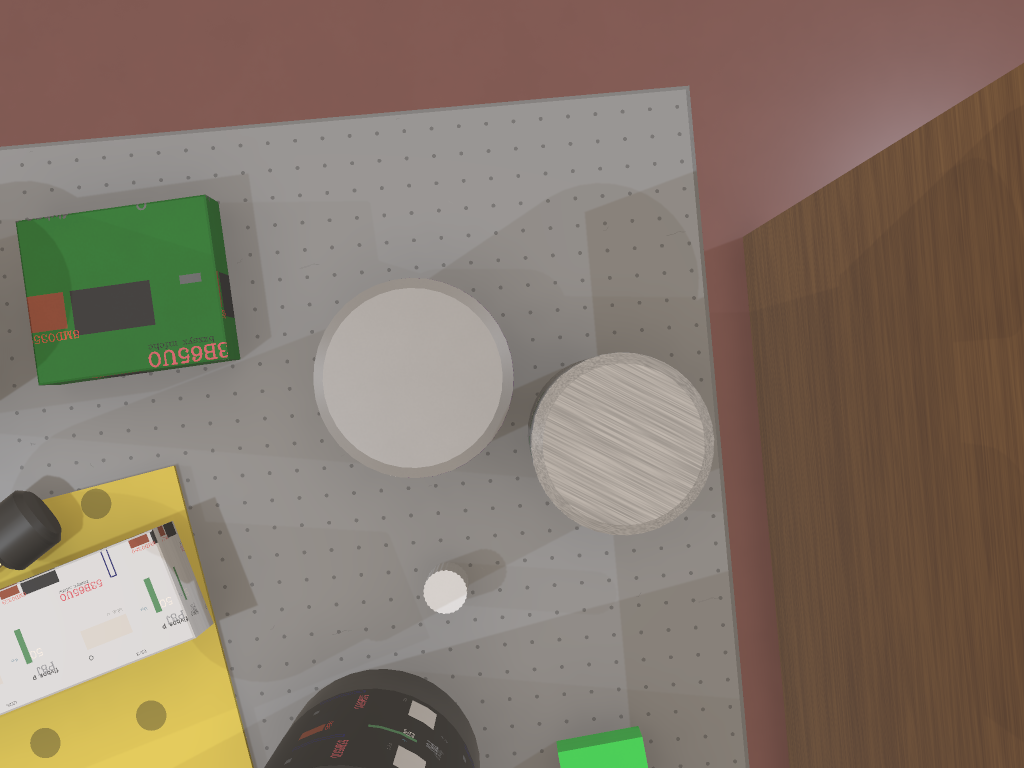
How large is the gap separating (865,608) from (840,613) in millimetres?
94

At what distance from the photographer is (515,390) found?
2.037ft

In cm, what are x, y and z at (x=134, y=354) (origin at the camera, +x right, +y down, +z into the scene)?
(-16.0, -1.3, 59.3)

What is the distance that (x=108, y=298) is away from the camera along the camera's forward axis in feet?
1.944

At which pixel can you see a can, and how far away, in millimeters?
[413, 377], 511 millimeters

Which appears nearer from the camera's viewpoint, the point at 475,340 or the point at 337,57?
the point at 475,340

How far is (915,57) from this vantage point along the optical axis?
1528mm

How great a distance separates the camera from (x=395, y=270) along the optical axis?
0.621 m

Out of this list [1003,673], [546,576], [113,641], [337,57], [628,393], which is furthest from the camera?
[337,57]

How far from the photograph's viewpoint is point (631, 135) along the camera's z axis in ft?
2.035

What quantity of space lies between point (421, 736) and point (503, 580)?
0.107 meters

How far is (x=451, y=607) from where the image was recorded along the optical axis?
0.595m

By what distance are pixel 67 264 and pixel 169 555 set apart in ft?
0.430

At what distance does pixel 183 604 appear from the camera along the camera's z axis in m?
0.584

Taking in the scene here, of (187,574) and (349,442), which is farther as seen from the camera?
(187,574)

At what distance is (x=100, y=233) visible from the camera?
0.592 meters

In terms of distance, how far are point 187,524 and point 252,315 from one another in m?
0.097

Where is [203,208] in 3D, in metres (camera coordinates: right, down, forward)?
(-0.131, -0.075, 0.592)
